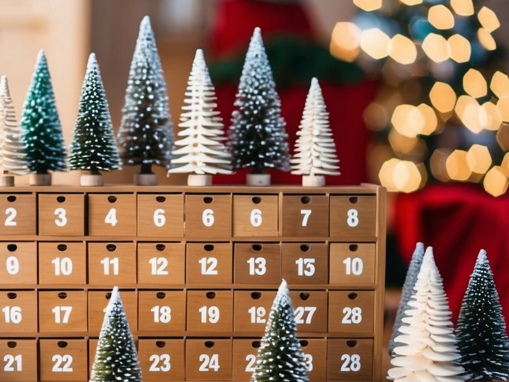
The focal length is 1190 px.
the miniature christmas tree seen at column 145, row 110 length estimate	15.7 cm
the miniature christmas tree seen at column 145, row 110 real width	4.3 cm
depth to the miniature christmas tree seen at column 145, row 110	112.2 cm
